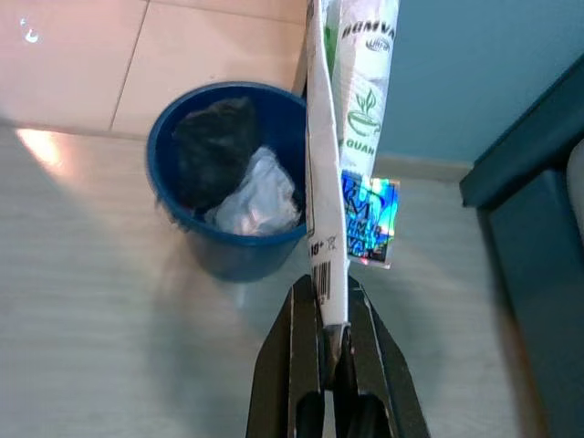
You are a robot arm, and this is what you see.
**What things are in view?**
A blue bin holding black and white plastic, printed packaging in your gripper, a shiny holographic label, the floor, a wall and some dark teal furniture.

**From the camera's point of view, is the point at column 285, row 185 more than 0.49 m away?**
yes

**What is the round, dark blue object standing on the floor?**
It's a bin with some rubbish in it.

**Pick the farther one: the point at column 443, row 153 or the point at column 154, row 303.**
The point at column 443, row 153, it's more distant.

**Let me know the depth of the bin near column 234, row 183.**
Estimated at 0.716 m.

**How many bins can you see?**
Just one.

